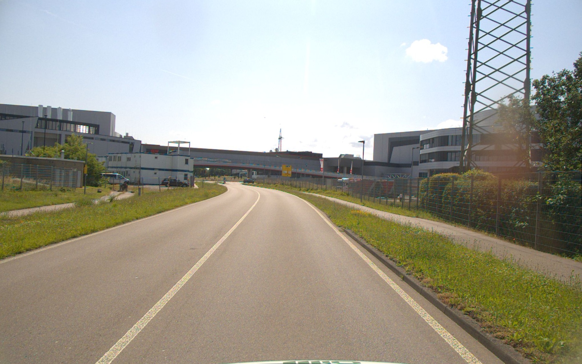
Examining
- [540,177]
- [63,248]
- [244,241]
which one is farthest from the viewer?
[540,177]

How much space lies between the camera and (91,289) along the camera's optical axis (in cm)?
675

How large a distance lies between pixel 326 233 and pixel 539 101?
8.20 meters

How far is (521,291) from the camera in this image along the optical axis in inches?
251

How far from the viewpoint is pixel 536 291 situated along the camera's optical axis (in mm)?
6493

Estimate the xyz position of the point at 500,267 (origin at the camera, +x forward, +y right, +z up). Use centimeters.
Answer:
(844, 353, -145)

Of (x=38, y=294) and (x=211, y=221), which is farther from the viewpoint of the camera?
(x=211, y=221)

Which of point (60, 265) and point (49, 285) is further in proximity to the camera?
point (60, 265)

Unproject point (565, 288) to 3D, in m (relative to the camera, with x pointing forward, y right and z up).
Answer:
(6.55, 3.61, -1.39)

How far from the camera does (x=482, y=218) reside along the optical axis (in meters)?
17.2

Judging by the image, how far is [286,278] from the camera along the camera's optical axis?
7740mm

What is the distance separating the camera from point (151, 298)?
21.1 feet

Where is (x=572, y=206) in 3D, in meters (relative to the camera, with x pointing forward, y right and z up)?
(12.26, 6.93, -0.66)

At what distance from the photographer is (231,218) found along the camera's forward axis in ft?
62.1

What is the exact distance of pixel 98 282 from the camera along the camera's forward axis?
23.5 ft

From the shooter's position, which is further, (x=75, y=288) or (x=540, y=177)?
(x=540, y=177)

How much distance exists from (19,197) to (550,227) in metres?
32.0

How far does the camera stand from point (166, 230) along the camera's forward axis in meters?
14.3

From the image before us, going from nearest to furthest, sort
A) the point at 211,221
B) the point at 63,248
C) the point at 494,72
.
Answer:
the point at 63,248 → the point at 211,221 → the point at 494,72

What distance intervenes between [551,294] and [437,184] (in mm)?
17451

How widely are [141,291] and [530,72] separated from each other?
30.7m

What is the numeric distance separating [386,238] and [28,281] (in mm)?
7525

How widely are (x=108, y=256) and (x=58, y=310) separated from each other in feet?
13.1
